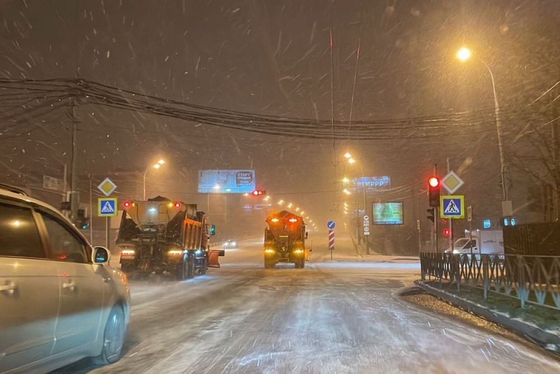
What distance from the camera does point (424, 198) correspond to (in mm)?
53094

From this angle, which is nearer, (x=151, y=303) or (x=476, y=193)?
(x=151, y=303)

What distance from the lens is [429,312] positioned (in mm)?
10281

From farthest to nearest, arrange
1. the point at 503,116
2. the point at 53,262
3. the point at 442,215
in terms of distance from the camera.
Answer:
the point at 503,116, the point at 442,215, the point at 53,262

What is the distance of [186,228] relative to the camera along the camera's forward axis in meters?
18.7

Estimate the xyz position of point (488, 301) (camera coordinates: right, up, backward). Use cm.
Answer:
(474, -260, -1072)

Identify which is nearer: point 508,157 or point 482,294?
point 482,294

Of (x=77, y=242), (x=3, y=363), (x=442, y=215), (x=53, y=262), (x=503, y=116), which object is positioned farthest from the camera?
(x=503, y=116)

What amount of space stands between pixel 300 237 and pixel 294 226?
77 cm

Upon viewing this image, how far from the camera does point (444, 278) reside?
14.1 metres

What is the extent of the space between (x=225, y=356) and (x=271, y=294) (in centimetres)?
734

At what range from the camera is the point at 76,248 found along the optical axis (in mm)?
5387

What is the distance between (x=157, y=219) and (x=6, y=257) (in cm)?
1489

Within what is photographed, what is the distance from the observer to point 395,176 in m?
62.0

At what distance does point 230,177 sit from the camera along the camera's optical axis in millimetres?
51344

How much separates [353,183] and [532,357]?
206ft

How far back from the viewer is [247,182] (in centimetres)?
5069

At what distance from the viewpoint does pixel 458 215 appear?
16000 millimetres

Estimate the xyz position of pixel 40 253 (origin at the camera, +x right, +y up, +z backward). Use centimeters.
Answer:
(-225, -63, -444)

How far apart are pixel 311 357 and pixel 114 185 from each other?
15253 mm

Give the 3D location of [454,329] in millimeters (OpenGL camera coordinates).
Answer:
(3026, -2469, -8156)

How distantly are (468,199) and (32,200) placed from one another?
47216 millimetres

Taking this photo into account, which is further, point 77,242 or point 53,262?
point 77,242
